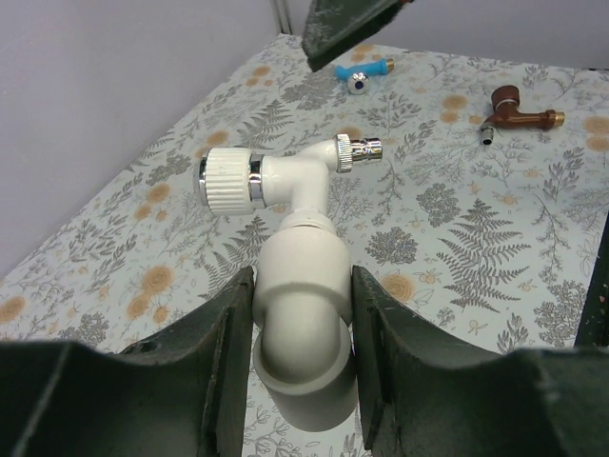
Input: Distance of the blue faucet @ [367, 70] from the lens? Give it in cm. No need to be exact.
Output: ~68cm
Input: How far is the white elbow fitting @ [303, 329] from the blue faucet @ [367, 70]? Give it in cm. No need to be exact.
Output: ~66cm
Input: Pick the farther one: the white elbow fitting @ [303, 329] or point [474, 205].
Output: point [474, 205]
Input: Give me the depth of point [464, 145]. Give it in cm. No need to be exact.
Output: ~54cm
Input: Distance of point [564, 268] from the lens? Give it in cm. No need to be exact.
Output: ~41cm
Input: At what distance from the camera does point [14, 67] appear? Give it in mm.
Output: ~497mm
